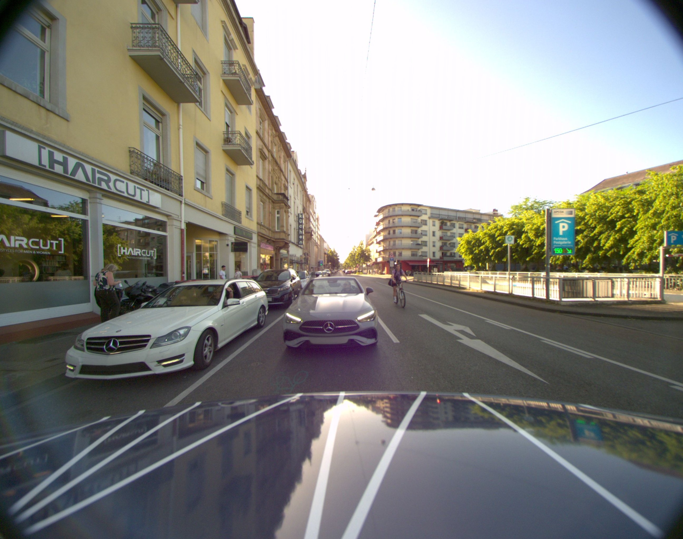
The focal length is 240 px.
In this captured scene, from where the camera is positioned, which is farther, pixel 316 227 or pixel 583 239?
pixel 316 227

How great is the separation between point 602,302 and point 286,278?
50.7 ft

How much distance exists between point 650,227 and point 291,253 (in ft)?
101

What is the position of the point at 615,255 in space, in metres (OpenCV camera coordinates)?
(20.23, -1.25, 17.79)

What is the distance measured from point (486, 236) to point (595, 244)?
1230cm

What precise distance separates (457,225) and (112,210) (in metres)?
73.8

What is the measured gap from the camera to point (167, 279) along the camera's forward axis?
9.56 m

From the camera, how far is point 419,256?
2402 inches

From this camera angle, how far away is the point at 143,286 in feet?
27.6

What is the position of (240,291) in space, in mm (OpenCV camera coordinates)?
(-2457, 464, 5746)

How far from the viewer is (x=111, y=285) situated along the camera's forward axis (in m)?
6.12

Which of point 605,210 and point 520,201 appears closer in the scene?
point 605,210

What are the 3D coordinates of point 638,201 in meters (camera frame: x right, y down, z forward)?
(19.05, -4.57, 15.45)

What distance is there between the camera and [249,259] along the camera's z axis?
58.8 ft

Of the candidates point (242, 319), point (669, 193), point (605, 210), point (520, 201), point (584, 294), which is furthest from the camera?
point (520, 201)

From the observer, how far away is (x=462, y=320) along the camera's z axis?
25.6 feet

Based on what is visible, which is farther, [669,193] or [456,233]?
[456,233]

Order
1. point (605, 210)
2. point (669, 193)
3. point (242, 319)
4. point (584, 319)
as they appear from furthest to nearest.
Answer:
1. point (605, 210)
2. point (669, 193)
3. point (584, 319)
4. point (242, 319)

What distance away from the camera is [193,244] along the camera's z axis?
13.3 metres

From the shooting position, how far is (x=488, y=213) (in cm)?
7322

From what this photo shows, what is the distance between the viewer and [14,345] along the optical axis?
193 inches

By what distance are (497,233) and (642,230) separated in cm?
1335

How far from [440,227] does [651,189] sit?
5241 centimetres
